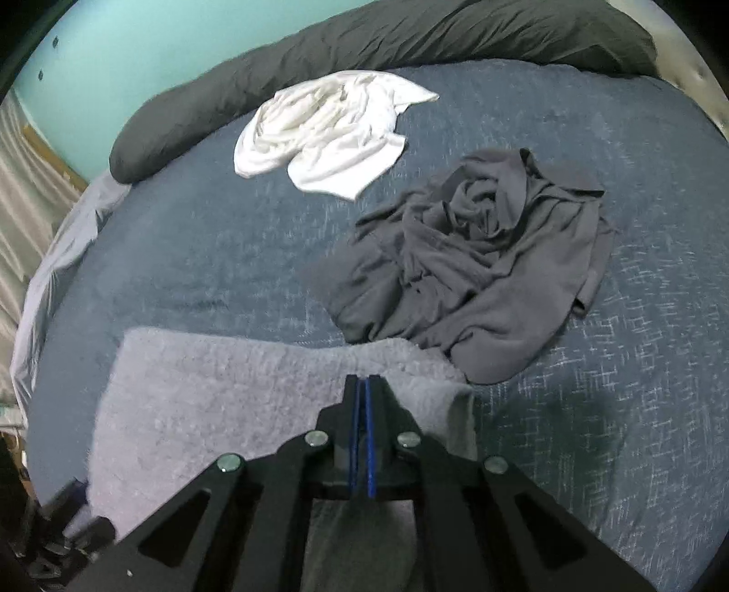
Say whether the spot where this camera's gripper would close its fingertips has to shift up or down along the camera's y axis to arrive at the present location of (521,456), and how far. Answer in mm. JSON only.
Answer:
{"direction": "down", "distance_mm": 36}

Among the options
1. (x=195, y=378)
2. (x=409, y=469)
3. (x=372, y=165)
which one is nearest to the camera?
(x=409, y=469)

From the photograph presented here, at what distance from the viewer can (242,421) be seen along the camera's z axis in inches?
4.27

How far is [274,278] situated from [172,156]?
30.42 inches

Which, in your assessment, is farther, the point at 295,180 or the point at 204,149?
the point at 204,149

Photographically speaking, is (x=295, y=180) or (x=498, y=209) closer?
(x=498, y=209)

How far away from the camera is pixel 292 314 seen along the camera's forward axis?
0.644 feet

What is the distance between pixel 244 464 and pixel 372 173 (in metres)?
0.262

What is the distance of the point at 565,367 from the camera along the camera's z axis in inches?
4.84

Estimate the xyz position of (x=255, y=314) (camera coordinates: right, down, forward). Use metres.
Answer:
(-0.083, 0.002, 0.208)

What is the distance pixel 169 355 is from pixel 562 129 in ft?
1.440

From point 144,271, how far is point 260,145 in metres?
0.260

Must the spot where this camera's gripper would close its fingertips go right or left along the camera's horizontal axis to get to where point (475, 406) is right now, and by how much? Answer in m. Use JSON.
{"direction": "right", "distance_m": 0.058}

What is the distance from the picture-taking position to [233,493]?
50 mm

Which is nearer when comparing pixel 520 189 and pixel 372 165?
pixel 520 189

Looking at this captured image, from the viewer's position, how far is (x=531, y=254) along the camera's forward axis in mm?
133

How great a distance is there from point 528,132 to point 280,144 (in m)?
0.325

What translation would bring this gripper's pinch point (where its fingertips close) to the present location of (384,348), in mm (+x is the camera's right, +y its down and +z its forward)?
(10, -19, 7)

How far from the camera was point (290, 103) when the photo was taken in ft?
1.153

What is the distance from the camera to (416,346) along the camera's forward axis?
0.451 ft

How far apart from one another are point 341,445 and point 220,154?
591mm

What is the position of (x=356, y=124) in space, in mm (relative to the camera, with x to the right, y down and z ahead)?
(-7, -222, 279)

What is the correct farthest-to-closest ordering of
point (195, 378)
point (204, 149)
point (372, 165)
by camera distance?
1. point (204, 149)
2. point (372, 165)
3. point (195, 378)

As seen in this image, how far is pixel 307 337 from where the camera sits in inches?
7.21

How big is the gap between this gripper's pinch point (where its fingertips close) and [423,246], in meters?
0.078

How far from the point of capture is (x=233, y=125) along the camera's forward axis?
0.532 meters

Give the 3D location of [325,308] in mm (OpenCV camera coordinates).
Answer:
(-25, -2, 187)
